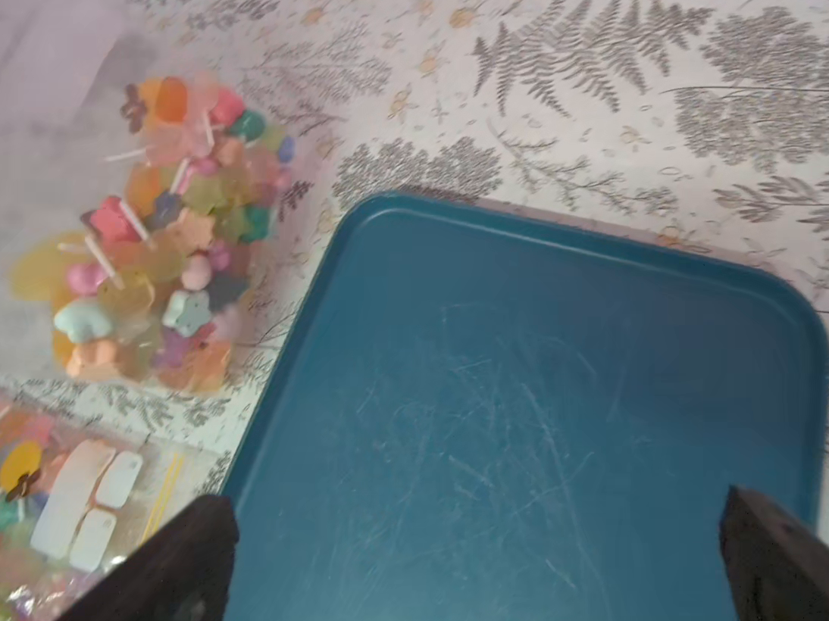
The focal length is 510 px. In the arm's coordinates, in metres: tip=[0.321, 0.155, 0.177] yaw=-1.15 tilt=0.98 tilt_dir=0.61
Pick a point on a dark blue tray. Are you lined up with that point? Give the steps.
Dark blue tray: at (533, 386)
Going straight down, the gripper lands at: (573, 528)
Offset right in the picture: about -0.015 m
Offset up in the picture: about 0.059 m
Picture right, in the arm's axes = (cos(yaw), sin(yaw)) = (cos(-1.15), sin(-1.15)) = (0.408, -0.913)
Picture up, in the arm's axes = (-sin(yaw), cos(yaw)) = (0.913, 0.408)
Move = offset right * picture right + offset up * picture up = -0.015 * (0.408, -0.913) + 0.059 * (0.913, 0.408) = (0.048, 0.038) m
Target = tip + move = (0.321, 0.155) + (0.048, 0.038) = (0.369, 0.193) m
Length of the move = sqrt(0.048^2 + 0.038^2) = 0.061 m
Lined up (within 0.02 m)? 0.061 >= 0.02, so no
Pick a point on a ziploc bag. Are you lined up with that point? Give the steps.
Ziploc bag: at (27, 513)
Going straight down, the gripper lands at: (573, 528)
Offset right in the picture: about -0.322 m
Offset up in the picture: about 0.004 m
Picture right, in the arm's axes = (cos(yaw), sin(yaw)) = (cos(-1.15), sin(-1.15)) = (0.408, -0.913)
Picture up, in the arm's axes = (-sin(yaw), cos(yaw)) = (0.913, 0.408)
Move = offset right * picture right + offset up * picture up = -0.322 * (0.408, -0.913) + 0.004 * (0.913, 0.408) = (-0.128, 0.296) m
Target = tip + move = (0.321, 0.155) + (-0.128, 0.296) = (0.193, 0.451) m
Length of the move = sqrt((-0.128)^2 + 0.296^2) = 0.322 m
Lined up (within 0.02 m)? 0.322 >= 0.02, so no
